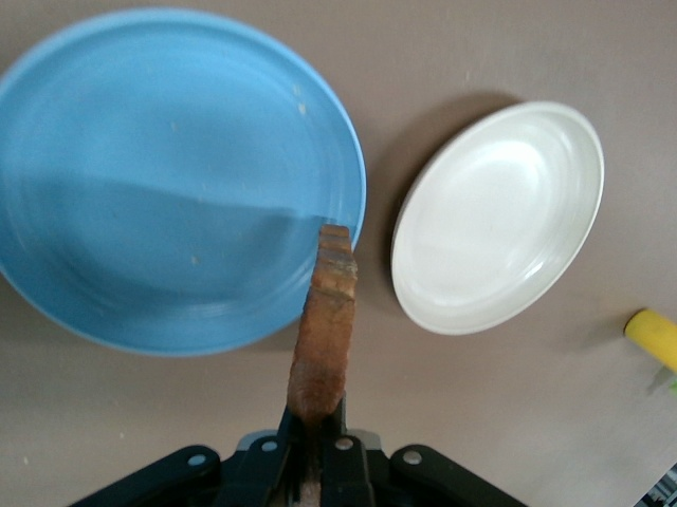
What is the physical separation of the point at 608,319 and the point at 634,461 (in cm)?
57.5

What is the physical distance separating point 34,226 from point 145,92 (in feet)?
0.304

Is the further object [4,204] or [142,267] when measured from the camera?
[142,267]

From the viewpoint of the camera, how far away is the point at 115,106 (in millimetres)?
203

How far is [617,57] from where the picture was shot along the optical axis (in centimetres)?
31.2

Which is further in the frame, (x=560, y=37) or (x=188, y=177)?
(x=560, y=37)

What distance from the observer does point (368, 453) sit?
0.396 ft

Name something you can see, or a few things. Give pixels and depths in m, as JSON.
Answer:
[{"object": "table", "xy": [509, 53], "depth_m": 0.277}, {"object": "bread slice", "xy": [324, 332], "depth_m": 0.134}]

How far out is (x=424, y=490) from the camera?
0.098 metres

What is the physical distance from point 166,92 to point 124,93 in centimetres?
2.0

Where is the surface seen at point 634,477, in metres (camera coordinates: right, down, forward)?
(0.669, 0.504, 0.932)

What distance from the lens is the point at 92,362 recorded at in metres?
0.280

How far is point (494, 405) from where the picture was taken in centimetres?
51.5

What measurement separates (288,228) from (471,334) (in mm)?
245

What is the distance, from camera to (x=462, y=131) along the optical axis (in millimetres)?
280

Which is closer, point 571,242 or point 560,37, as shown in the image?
point 560,37

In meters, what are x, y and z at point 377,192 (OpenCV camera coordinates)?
(0.025, -0.047, 0.292)

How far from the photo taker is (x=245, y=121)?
23.2 cm
